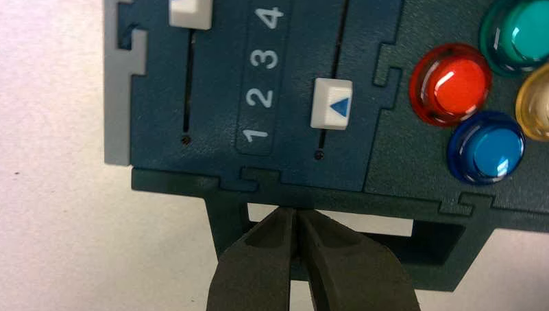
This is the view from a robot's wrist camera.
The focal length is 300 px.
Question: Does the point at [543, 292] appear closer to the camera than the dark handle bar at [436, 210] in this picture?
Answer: No

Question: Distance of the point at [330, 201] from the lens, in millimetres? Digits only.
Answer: 128

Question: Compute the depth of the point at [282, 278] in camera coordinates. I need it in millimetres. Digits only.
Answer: 72

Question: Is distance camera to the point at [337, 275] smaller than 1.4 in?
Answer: No

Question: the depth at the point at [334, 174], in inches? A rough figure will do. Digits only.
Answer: 5

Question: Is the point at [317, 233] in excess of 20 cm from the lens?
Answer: No

